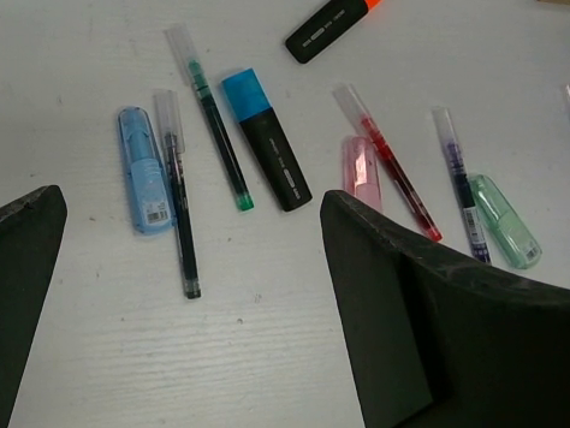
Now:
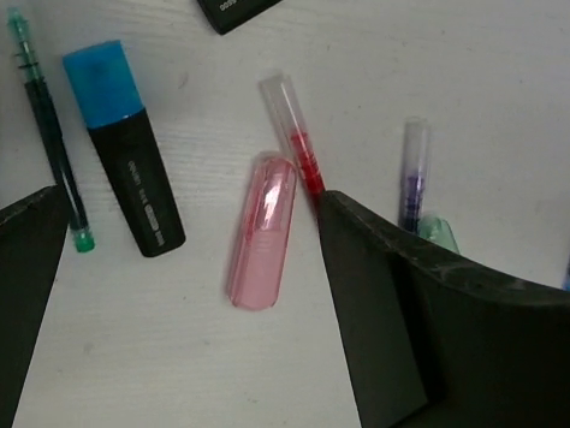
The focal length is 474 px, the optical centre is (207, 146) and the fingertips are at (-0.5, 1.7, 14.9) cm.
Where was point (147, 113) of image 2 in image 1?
[273, 109]
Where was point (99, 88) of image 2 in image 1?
[243, 96]
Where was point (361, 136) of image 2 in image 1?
[406, 120]
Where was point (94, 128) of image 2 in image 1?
[243, 120]
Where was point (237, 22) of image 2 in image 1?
[312, 55]
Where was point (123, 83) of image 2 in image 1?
[256, 92]
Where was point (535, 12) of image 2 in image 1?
[486, 36]
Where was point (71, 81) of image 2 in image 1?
[227, 93]
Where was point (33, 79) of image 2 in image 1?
[205, 96]
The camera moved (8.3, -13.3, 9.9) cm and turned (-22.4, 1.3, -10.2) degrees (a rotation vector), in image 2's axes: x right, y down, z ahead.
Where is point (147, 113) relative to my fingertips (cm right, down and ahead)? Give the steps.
Same point in image 1: (273, 109)
Lens distortion: small
Corrected for the turn = (273, 109) rotated by (22.4, -1.3, 10.2) degrees = (293, -79)
Disparity in y = -79 − 113 = -192 px
Pixels from centre = -79 − 146 = -225 px
Depth = (focal length × move down − pixels from centre × move ahead) ÷ disparity = (474 × (-13.3) − (-225) × 9.9) ÷ (-192) = (-6304.2 − (-2227.5)) ÷ (-192) = -4076.7 ÷ (-192) = 21.2 cm
Right of the camera = (x − centre x) × depth ÷ focal length = (147 − 207) × 21.2 ÷ 474 = -2.7 cm
Down from the camera = (y − centre y) × depth ÷ focal length = (113 − 146) × 21.2 ÷ 474 = -1.5 cm
From the fingertips = (right, down, depth) − fingertips = (-2.7, -1.5, 21.2) − (-0.5, 1.7, 14.9) = (-2.2, -3.2, 6.3) cm
Would closing now pinch that exact spot? no
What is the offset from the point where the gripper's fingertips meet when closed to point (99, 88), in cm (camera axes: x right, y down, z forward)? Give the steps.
Same point in image 1: (243, 96)
Lens distortion: small
Corrected for the turn = (243, 96) rotated by (22.4, -1.3, 10.2) degrees = (263, -101)
Disparity in y = -101 − 88 = -189 px
Pixels from centre = -101 − 146 = -247 px
Depth = (focal length × move down − pixels from centre × move ahead) ÷ disparity = (474 × (-13.3) − (-247) × 9.9) ÷ (-189) = (-6304.2 − (-2445.3)) ÷ (-189) = -3858.9 ÷ (-189) = 20.4 cm
Right of the camera = (x − centre x) × depth ÷ focal length = (99 − 207) × 20.4 ÷ 474 = -4.6 cm
Down from the camera = (y − centre y) × depth ÷ focal length = (88 − 146) × 20.4 ÷ 474 = -2.5 cm
From the fingertips = (right, down, depth) − fingertips = (-4.6, -2.5, 20.4) − (-0.5, 1.7, 14.9) = (-4.1, -4.2, 5.5) cm
Would closing now pinch that exact spot? no
